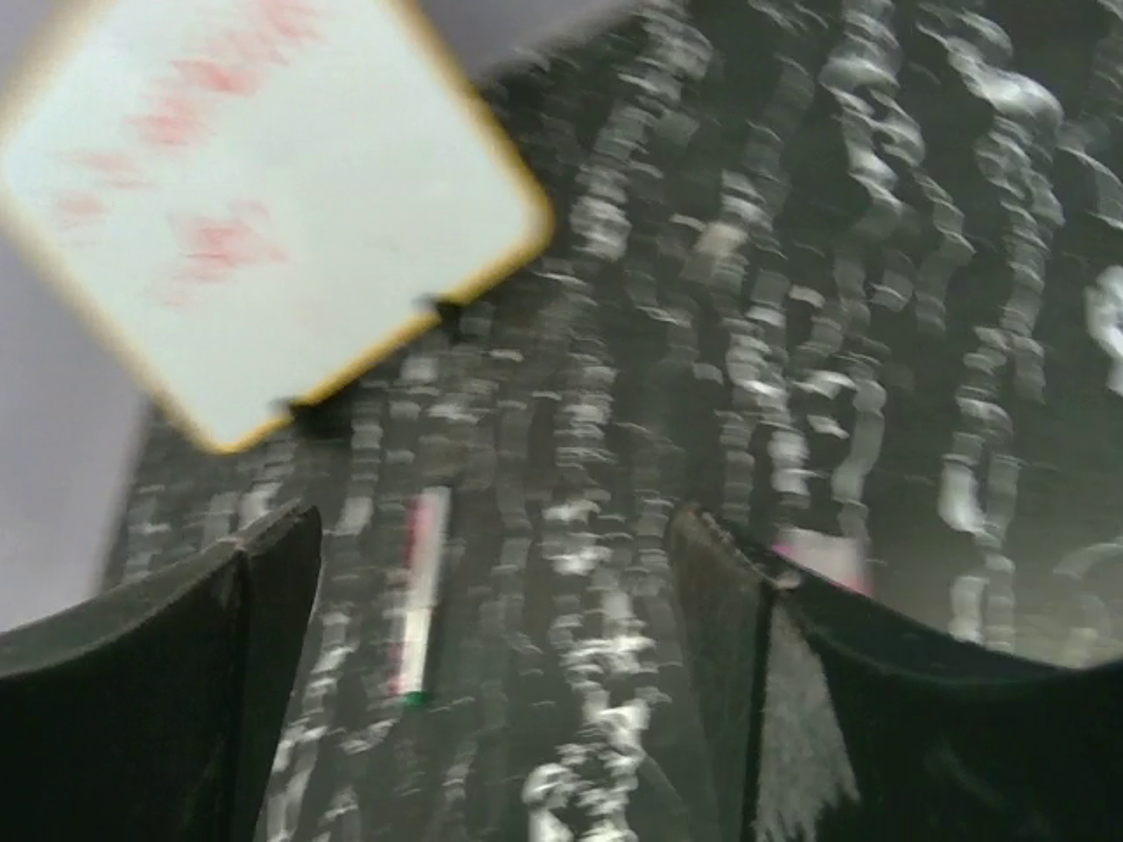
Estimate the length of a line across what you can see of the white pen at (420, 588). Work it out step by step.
True size ≈ 12.8 cm
Edges: (407, 703), (432, 489)
Apparent size = √((432 - 407)² + (703 - 489)²) = 215 px
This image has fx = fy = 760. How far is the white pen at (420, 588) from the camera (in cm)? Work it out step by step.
Depth = focal length × true size / apparent size = 760 × 12.8 / 215 = 45.2 cm
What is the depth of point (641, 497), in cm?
38.6
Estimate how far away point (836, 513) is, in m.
0.322
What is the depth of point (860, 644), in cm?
7.8
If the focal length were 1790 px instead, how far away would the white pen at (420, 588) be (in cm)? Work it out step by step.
Depth = focal length × true size / apparent size = 1790 × 12.8 / 215 = 106.6 cm
